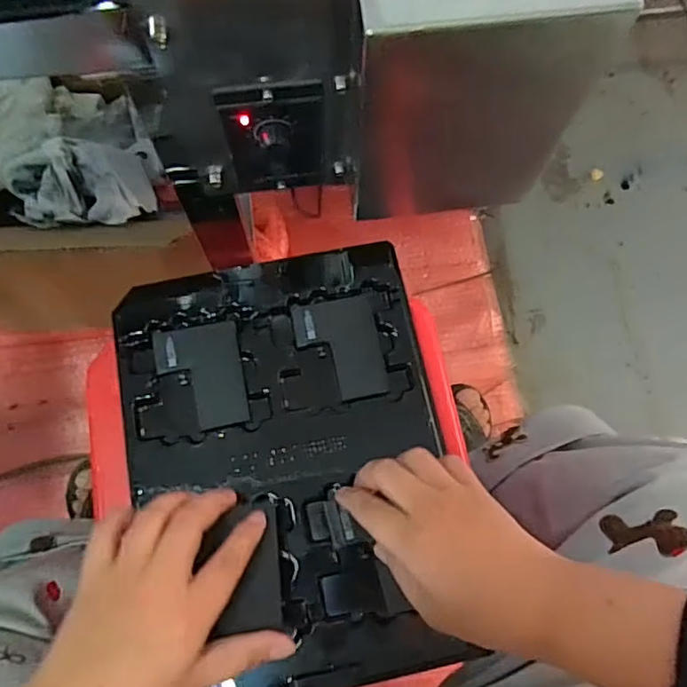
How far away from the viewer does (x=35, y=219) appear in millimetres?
680

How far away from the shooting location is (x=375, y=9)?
0.250 metres

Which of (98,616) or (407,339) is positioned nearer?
(98,616)

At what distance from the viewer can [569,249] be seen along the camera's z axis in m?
1.082

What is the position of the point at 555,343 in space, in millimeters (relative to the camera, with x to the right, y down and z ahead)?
(375, -1, 1035)

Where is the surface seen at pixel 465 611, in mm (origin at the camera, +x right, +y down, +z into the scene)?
(63, 138, 302)

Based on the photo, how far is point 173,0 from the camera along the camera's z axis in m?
0.264

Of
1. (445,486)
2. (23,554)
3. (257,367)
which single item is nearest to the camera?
(445,486)

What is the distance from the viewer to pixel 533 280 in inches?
42.14

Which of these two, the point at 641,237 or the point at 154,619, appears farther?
the point at 641,237

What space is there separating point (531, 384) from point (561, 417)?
368 millimetres

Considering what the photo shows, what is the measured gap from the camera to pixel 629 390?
3.317 ft

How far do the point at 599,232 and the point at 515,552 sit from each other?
0.947m

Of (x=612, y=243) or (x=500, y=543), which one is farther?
(x=612, y=243)

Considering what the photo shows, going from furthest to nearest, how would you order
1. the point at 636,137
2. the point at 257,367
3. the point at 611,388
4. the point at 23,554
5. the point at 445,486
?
the point at 636,137
the point at 611,388
the point at 23,554
the point at 257,367
the point at 445,486

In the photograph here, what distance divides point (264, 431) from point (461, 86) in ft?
1.461

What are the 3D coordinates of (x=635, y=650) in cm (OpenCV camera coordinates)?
(13.4, 14.0, 26.8)

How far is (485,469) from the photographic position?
0.605 metres

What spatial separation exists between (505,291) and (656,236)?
31.5 centimetres

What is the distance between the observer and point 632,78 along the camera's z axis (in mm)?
1156

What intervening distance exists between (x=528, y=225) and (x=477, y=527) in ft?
2.890

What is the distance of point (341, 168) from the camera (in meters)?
0.401

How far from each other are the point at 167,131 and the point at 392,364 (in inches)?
8.49
